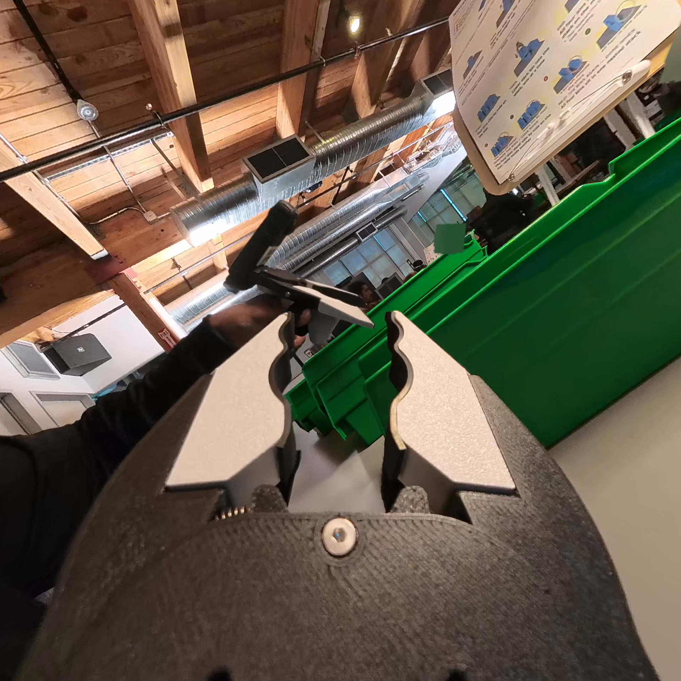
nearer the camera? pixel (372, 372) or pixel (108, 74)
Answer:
pixel (372, 372)
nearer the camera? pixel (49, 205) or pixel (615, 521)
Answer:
pixel (615, 521)
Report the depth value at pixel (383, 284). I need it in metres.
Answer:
2.8 m
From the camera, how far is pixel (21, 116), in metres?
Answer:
1.9 m
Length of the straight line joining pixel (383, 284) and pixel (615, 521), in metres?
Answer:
2.7 m
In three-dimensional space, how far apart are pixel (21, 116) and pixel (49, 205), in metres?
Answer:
0.5 m
